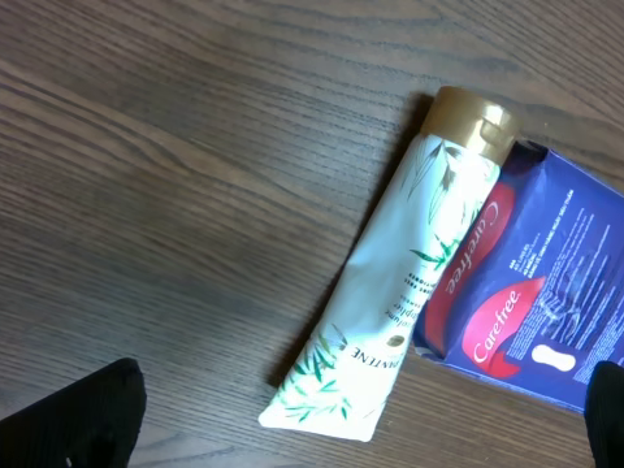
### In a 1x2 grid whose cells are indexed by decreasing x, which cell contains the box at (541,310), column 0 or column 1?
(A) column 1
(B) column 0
(B)

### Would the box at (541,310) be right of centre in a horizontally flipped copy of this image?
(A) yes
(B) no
(B)

